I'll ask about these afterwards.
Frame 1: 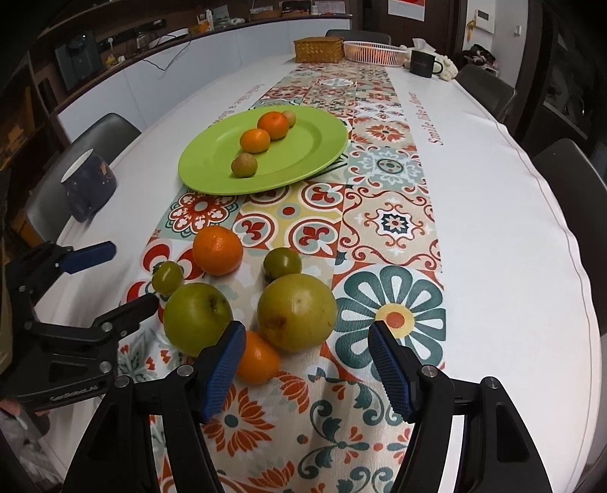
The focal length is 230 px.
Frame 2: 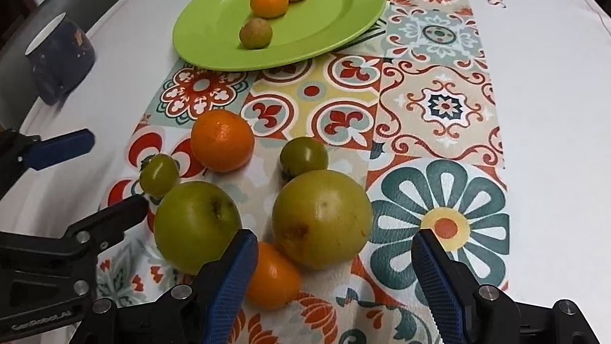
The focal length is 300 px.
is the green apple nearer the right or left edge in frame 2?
left
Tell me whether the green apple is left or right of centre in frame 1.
left
